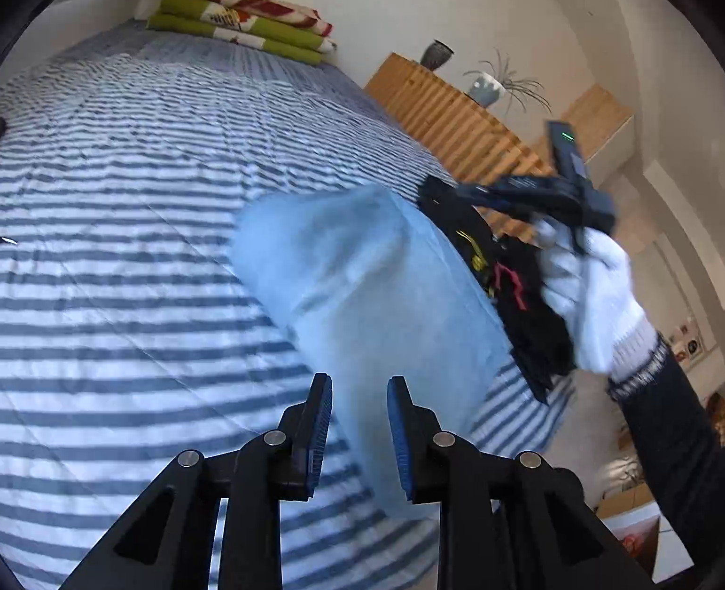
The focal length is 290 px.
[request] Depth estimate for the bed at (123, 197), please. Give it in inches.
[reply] I'd estimate 8.4 in.
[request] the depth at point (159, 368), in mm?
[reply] The depth is 168 mm.
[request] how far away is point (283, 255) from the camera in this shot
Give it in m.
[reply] Depth: 0.234 m.
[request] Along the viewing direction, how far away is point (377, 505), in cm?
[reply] 19.9 cm, roughly.
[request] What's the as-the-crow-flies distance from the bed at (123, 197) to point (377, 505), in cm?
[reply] Looks like 38.3 cm.
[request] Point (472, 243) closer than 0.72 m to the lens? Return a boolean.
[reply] true
